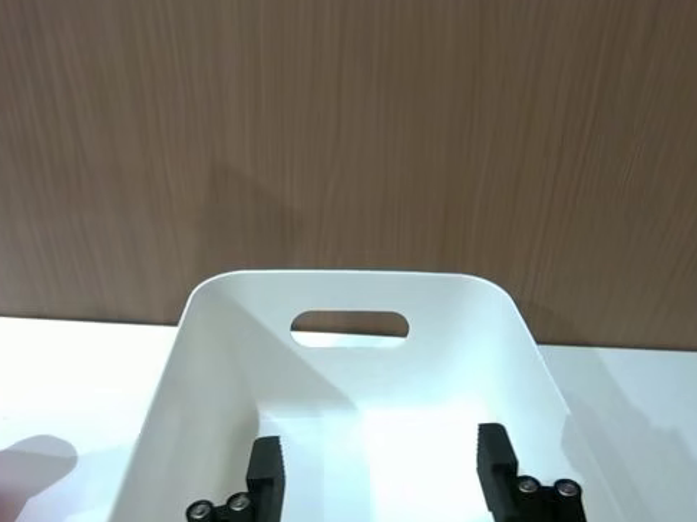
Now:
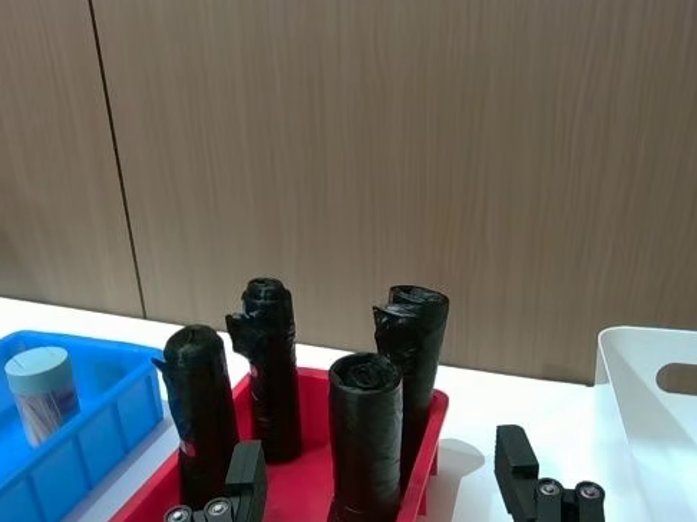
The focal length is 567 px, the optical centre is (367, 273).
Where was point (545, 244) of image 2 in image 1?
[168, 156]
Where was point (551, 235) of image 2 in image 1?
[173, 144]
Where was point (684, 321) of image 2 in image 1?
[352, 247]
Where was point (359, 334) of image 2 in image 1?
out of view
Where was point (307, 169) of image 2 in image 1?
out of view
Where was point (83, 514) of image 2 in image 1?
out of view
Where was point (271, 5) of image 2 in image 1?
out of view
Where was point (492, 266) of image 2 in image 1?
[106, 188]
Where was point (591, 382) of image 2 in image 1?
hidden
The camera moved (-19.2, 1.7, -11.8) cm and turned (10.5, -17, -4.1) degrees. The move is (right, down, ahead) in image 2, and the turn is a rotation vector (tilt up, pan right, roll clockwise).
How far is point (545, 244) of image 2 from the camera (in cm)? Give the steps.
Same point in image 1: (168, 156)
Lens distortion: small
Corrected for the turn = (168, 156) rotated by (-10.5, 17, 4.1) degrees = (351, 258)
Disparity in x = 351 - 545 = -194 px
Pixels from centre = 351 - 367 = -16 px
Depth = (focal length * move right - pixels from centre * move ahead) / disparity = (567 * (-19.2) - (-16) * (-11.8)) / (-194) = (-10886.4 - 188.8) / (-194) = -11075.2 / (-194) = 57.1 cm
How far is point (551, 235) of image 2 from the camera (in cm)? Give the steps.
Same point in image 1: (173, 144)
Lens distortion: small
Corrected for the turn = (173, 144) rotated by (-10.5, 17, 4.1) degrees = (356, 248)
Disparity in x = 356 - 551 = -195 px
Pixels from centre = 356 - 367 = -11 px
Depth = (focal length * move right - pixels from centre * move ahead) / disparity = (567 * (-19.2) - (-11) * (-11.8)) / (-195) = (-10886.4 - 129.8) / (-195) = -11016.2 / (-195) = 56.5 cm
